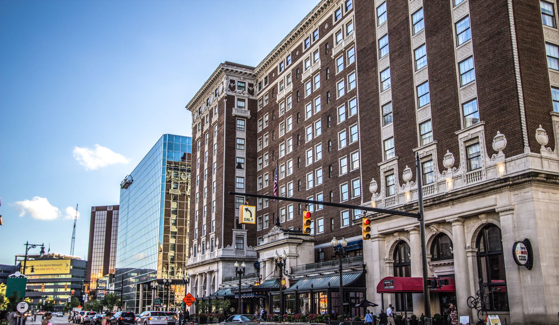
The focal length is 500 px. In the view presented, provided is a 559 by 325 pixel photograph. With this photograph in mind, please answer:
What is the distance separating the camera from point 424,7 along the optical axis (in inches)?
1617

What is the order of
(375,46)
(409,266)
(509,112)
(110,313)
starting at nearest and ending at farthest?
(110,313) → (509,112) → (409,266) → (375,46)

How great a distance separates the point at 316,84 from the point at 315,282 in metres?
27.7

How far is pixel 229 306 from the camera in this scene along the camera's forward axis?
66.1 metres

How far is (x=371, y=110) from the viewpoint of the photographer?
4644 centimetres

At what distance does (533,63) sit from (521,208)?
32.9 ft

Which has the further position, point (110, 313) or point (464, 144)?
point (464, 144)

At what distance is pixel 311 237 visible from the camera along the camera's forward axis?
6003 cm

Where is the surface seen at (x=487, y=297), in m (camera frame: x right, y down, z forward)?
(13.52, 8.76, 32.28)

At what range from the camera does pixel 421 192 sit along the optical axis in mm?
26953

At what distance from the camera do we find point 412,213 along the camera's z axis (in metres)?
26.1

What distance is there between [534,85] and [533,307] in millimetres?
14079

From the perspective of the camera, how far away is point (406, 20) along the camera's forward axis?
43.2 m

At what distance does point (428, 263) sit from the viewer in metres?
37.4

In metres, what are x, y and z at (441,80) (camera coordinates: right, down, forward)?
(12.48, -6.28, 38.25)

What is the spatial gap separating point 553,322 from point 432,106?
17509 millimetres

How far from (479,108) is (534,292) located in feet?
41.5

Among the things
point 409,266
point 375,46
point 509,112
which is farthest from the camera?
point 375,46

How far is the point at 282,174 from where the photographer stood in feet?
237

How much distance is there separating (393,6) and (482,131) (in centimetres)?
1678

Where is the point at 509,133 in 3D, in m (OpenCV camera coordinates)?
(14.73, -1.87, 31.88)

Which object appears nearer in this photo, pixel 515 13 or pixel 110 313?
pixel 110 313

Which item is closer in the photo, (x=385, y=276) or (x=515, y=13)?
(x=515, y=13)
